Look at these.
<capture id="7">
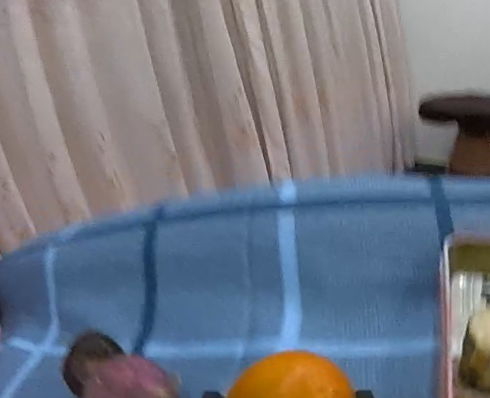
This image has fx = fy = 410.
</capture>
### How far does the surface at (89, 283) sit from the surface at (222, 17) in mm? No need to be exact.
About 1140 mm

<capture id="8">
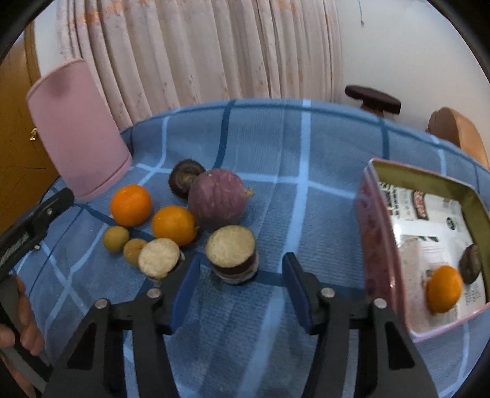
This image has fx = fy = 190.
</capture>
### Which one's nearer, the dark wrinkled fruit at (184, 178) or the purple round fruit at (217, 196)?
The purple round fruit

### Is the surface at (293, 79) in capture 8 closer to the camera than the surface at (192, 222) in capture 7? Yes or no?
No

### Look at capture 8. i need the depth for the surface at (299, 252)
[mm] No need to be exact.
About 136 mm

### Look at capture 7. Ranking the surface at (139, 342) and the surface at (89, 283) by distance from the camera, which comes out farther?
The surface at (89, 283)

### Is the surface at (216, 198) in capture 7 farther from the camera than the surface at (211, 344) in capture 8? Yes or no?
Yes

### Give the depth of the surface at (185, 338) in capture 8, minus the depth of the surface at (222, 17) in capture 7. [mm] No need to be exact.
-1126 mm

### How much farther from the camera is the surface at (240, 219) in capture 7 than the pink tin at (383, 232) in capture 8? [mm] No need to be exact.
184 mm

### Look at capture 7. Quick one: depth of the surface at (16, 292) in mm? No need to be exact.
About 337 mm

